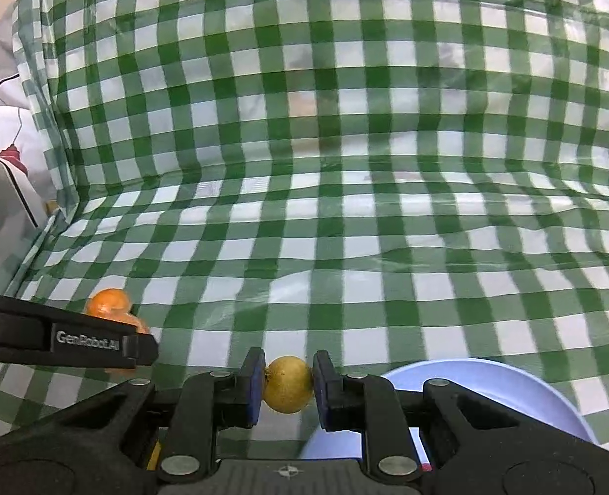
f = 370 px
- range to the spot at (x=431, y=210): 0.365 metres
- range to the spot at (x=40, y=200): 0.392 metres
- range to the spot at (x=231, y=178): 0.451 metres
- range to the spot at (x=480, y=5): 0.330 metres
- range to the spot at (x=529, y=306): 0.262 metres
